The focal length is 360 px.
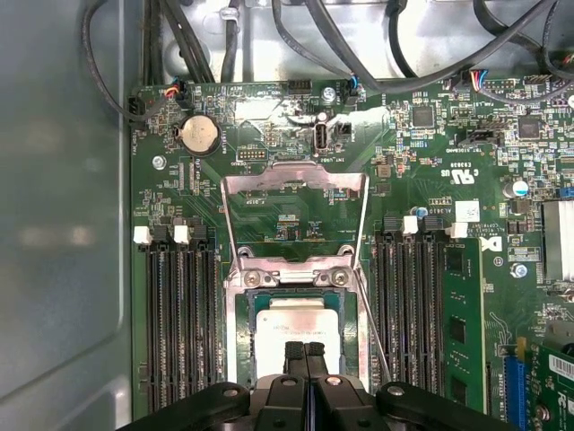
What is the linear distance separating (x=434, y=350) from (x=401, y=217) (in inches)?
2.87

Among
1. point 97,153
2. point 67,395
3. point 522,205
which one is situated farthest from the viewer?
point 522,205

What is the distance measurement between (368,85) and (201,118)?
0.09 metres

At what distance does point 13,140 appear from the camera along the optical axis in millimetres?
116

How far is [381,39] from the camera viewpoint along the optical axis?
209mm

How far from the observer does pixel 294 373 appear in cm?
12.7

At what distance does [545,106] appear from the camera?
0.19 metres

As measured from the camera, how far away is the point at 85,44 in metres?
0.16

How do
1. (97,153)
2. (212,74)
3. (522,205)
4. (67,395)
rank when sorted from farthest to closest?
(212,74)
(522,205)
(97,153)
(67,395)

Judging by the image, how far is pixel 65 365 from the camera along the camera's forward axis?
0.14 metres

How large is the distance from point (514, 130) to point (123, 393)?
10.05 inches

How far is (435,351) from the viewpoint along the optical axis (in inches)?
7.41

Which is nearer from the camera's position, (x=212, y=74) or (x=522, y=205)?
(x=522, y=205)

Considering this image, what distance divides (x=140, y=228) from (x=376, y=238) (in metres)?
0.12

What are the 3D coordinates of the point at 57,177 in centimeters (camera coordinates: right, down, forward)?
(-8.9, -1.7, 13.9)

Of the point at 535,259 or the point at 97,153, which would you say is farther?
the point at 535,259

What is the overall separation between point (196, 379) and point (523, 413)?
0.555 ft

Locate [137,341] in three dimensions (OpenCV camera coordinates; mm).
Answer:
(-80, 66, 191)

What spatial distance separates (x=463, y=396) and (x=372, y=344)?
0.156ft

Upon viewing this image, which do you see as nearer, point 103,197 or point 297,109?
point 103,197

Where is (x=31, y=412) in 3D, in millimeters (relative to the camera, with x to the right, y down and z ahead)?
(-88, 67, 123)

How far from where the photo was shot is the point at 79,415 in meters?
0.15

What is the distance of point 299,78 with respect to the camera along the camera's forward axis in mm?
209
